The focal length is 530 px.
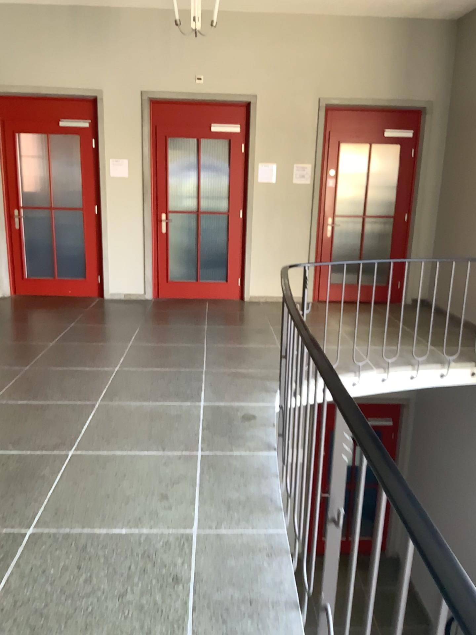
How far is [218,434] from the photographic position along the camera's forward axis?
3156 millimetres

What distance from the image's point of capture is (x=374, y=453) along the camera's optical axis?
3.92 feet

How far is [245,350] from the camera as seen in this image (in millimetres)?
4734

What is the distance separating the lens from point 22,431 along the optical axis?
311 cm

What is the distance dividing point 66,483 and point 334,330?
258 centimetres

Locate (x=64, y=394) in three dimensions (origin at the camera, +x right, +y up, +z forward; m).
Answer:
(-1.20, -0.54, 3.65)

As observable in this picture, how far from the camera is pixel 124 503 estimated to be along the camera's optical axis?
2441 millimetres

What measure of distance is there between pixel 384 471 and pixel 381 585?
0.22m

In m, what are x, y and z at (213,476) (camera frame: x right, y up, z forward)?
(-0.13, -0.81, 2.69)

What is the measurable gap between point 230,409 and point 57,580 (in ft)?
5.61

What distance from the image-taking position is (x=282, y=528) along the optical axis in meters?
2.30

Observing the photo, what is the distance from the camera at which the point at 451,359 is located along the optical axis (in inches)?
184

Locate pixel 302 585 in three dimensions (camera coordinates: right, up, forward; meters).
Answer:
(0.22, -0.95, 1.88)

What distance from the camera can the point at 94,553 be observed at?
2109 millimetres

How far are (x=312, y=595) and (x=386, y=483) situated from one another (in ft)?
2.61

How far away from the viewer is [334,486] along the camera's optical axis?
1.46 m

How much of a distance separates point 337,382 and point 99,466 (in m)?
1.67

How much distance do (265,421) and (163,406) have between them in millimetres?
691
